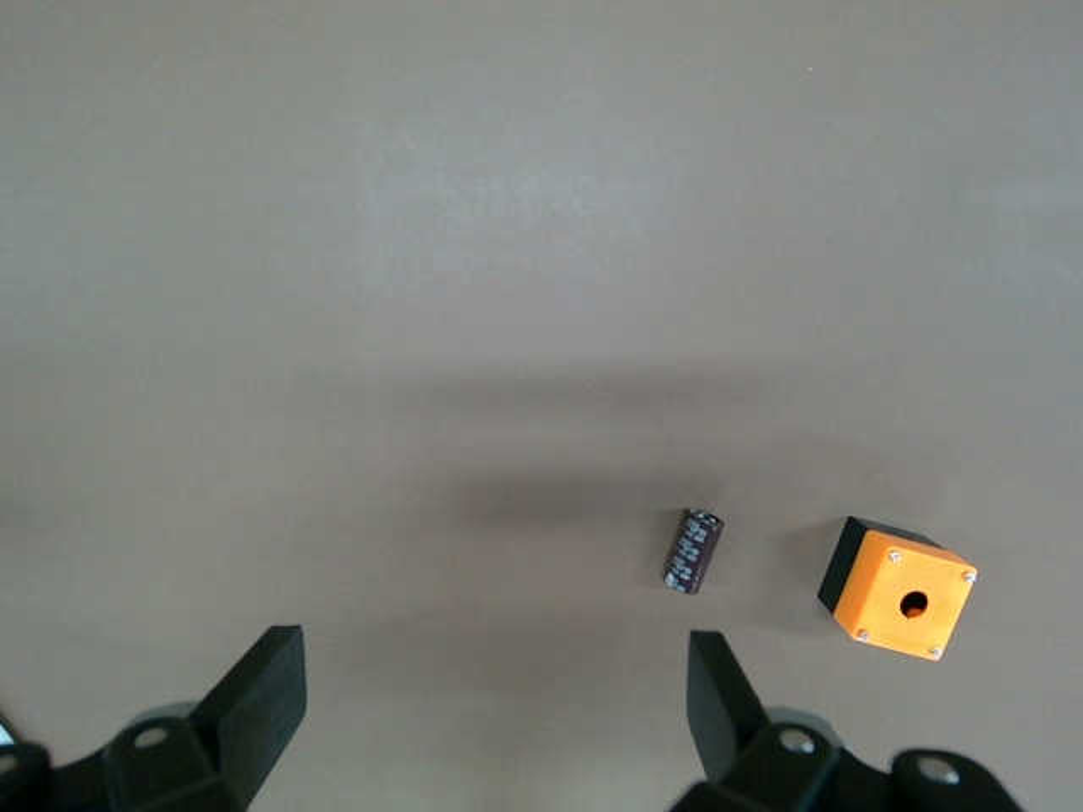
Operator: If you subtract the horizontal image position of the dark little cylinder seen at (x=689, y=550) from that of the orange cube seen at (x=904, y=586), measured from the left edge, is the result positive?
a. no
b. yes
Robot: b.
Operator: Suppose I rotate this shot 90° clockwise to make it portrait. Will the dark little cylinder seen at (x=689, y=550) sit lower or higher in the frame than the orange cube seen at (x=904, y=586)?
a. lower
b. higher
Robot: b.
